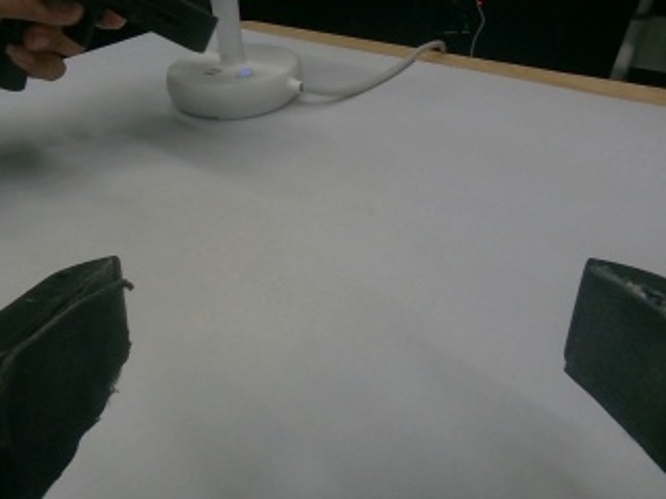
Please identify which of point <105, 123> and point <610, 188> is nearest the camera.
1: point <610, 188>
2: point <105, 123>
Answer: 1
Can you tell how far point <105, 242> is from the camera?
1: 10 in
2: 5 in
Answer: 1
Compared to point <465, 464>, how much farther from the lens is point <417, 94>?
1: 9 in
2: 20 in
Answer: 1
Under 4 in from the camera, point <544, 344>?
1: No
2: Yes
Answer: 1
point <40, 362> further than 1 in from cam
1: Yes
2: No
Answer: 1
